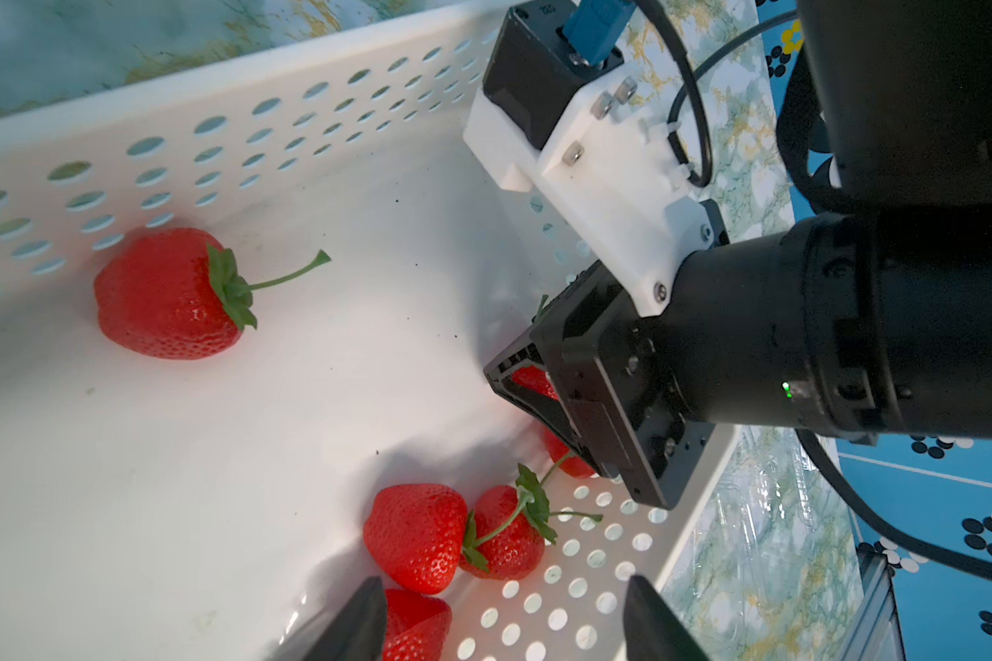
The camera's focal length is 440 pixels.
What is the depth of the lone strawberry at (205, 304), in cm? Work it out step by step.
Real span ≈ 3.6 cm
Edges: (196, 358), (217, 241)
Apparent span = √((217 − 196)² + (358 − 241)²) = 119 px
Distance = focal length × real span ÷ apparent span = 440 × 3.6 ÷ 119 = 13.3 cm
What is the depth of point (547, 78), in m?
0.132
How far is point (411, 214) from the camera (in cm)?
21.6
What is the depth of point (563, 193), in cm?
14.1
